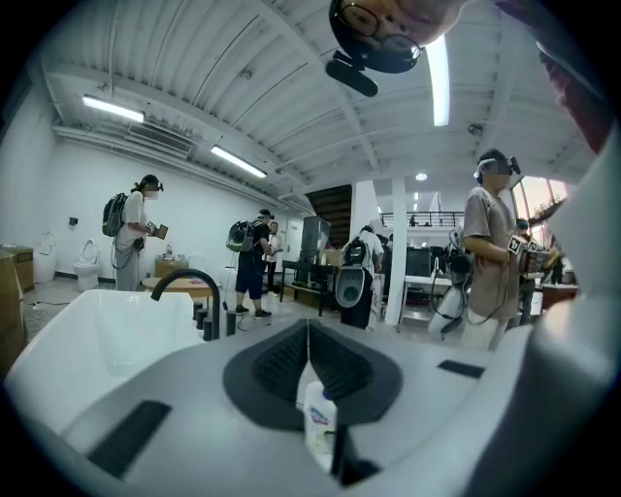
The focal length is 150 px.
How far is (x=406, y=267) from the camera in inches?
87.77

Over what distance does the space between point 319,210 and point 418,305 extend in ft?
10.75

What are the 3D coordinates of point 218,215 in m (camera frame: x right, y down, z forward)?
(-2.156, -0.743, 3.143)

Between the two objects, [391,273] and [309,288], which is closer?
[391,273]

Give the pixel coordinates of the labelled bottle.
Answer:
[318, 420]

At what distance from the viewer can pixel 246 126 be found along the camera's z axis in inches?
71.21

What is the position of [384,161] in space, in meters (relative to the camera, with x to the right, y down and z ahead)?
(1.436, -1.611, 2.338)

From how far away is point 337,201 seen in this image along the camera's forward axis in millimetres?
3611

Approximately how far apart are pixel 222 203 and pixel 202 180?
0.73m

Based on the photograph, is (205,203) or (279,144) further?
(205,203)

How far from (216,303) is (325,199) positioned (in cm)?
367.9

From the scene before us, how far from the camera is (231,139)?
1.84m

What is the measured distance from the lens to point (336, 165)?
2.70m

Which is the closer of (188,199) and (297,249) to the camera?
(188,199)

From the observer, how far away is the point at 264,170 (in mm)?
2922

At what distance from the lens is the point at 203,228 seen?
2862 millimetres

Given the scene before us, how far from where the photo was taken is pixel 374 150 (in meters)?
2.16

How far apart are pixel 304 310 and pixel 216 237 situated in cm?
259.7
